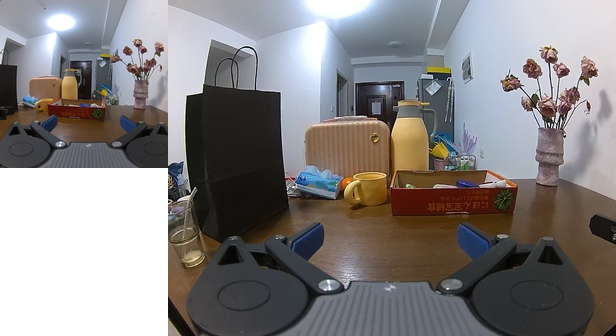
What's the depth of the yellow mug at (44, 104) in this frame?

Roughly 1.9 ft

How far back from the lens is the yellow thermos jug at (69, 85)?

Roughly 2.5 ft

For the spot at (64, 44) and the spot at (32, 46), whose distance to the camera is larger?

The spot at (64, 44)

Need the closer of the spot at (37, 23) and the spot at (76, 114) to the camera.

The spot at (76, 114)

Could you tell me how far apart the yellow thermos jug at (69, 85) and the yellow mug at (44, 104) really are?

Roughly 0.8 ft

what is distance of the spot at (126, 41) to the camera

Roughly 5.2 ft

